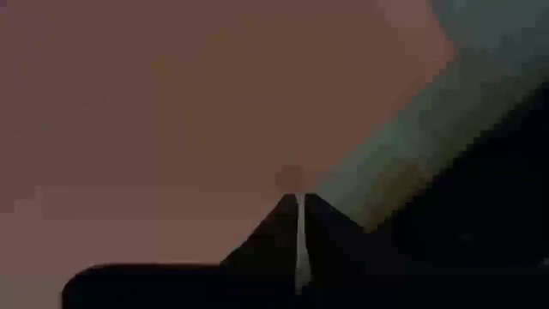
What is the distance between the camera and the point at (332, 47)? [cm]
About 9.7 cm.
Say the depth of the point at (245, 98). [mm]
About 102 mm.
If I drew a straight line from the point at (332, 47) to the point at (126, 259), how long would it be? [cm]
About 13.3 cm.
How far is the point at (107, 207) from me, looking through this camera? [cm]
About 11.9 cm.
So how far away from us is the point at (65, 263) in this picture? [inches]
About 5.2 in.
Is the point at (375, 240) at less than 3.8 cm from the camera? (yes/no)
No.
